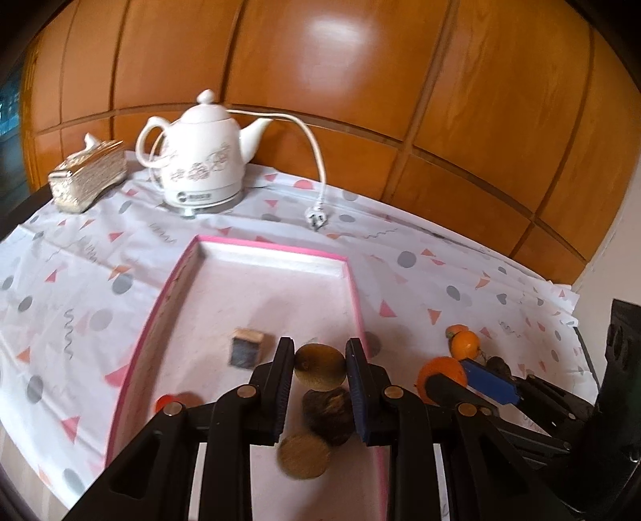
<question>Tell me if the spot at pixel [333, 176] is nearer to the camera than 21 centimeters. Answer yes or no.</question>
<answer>No</answer>
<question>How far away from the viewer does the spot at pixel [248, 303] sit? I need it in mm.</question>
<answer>Approximately 247 millimeters.</answer>
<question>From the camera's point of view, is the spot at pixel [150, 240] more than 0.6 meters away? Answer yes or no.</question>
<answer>No</answer>
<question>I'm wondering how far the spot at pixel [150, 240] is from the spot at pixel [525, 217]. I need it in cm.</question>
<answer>Just about 76.2 centimeters.</answer>
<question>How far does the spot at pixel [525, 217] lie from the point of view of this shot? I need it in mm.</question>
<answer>Maybe 430 millimeters.</answer>
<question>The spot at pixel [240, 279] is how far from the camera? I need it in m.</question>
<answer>Estimated at 0.269 meters.</answer>
